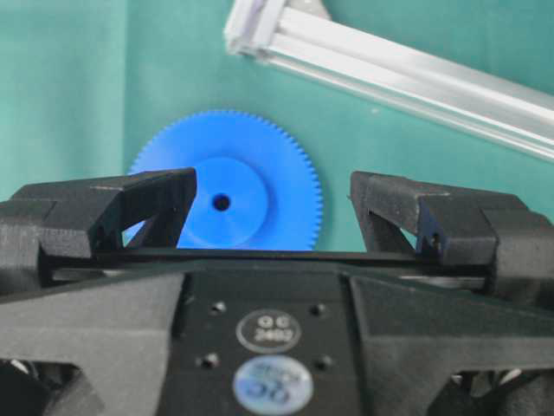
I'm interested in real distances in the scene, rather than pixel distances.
How far does the spot at x=196, y=83 sit from the spot at x=295, y=74?
0.064 meters
Depth ordering question: the spot at x=359, y=321 in front of the spot at x=196, y=83 relative to the camera? (yes/no)
yes
Tell me: the spot at x=83, y=213 or the spot at x=118, y=381, which is nearer the camera?
the spot at x=118, y=381
dist the spot at x=118, y=381 to the spot at x=83, y=213?
0.048 meters
What's nearer the camera in this picture, the spot at x=157, y=300 or the spot at x=295, y=74?
the spot at x=157, y=300
